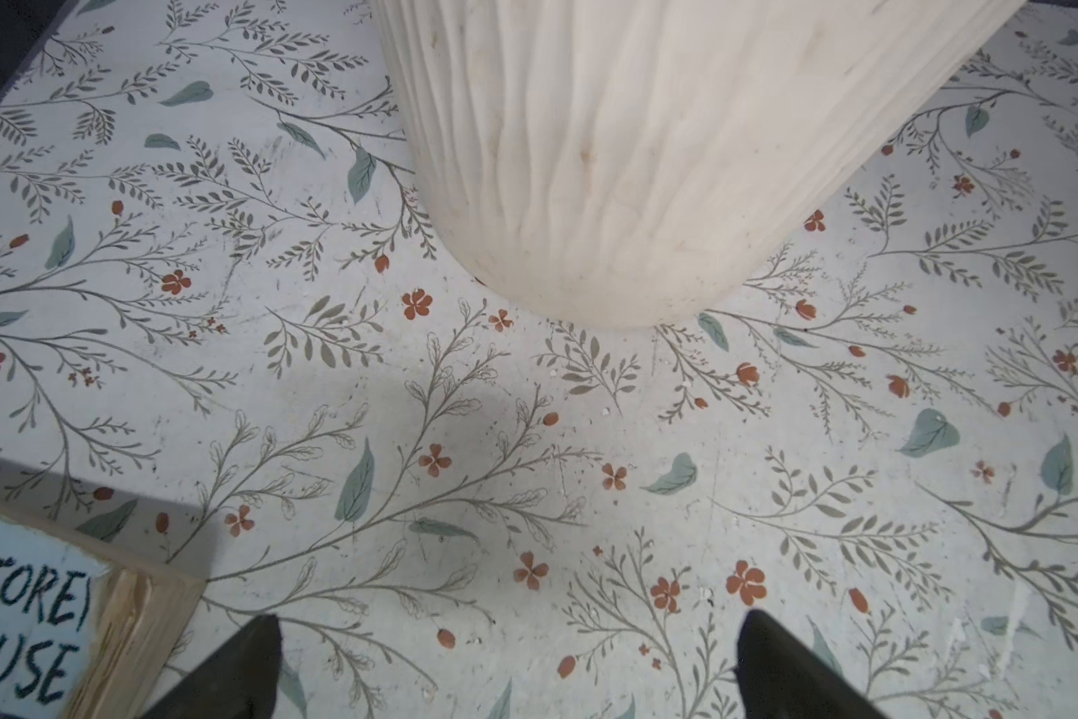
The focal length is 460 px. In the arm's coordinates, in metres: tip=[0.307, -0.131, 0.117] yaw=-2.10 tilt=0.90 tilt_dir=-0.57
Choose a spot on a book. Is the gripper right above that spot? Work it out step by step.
Book: at (16, 628)
Spot straight below the gripper: (494, 618)
Offset right in the picture ≈ -0.165 m
Offset up in the picture ≈ -0.001 m
Picture right, in the arm's axes = (cos(yaw), sin(yaw)) = (cos(-2.10), sin(-2.10)) = (-0.505, -0.863)
Picture up, in the arm's axes = (-sin(yaw), cos(yaw)) = (0.863, -0.505)
Move = offset right × picture right + offset up × picture up = -0.165 × (-0.505, -0.863) + (-0.001) × (0.863, -0.505) = (0.082, 0.143) m
Goal = tip + move = (0.307, -0.131) + (0.082, 0.143) = (0.389, 0.012) m
Length of the move = √(0.082² + 0.143²) = 0.165 m
Lined up (within 0.02 m)? 0.165 ≥ 0.02, so no
